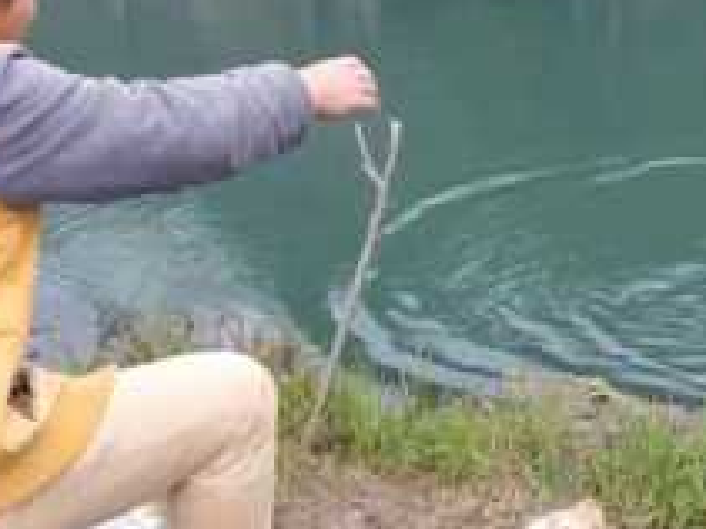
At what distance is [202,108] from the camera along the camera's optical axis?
2798mm

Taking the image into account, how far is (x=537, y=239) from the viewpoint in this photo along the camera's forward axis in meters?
6.93

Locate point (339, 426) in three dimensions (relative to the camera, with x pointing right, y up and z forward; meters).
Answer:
(-0.03, -0.37, 4.46)

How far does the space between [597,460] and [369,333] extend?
1971mm

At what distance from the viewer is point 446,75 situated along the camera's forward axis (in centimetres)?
963

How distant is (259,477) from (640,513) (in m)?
1.11

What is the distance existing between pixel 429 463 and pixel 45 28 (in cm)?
739

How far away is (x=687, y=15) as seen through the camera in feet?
35.7

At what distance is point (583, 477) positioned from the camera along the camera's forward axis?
13.7 feet

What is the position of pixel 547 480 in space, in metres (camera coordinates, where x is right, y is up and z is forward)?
(0.42, -0.46, 4.17)

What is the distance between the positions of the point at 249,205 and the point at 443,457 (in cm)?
334

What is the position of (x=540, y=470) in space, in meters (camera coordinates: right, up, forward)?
(0.41, -0.45, 4.21)

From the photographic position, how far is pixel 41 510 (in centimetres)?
300

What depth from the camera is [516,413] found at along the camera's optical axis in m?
4.56

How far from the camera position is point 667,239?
690 cm

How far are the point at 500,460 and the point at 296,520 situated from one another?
1.68ft

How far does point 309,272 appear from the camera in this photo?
677 cm

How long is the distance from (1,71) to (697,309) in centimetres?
381
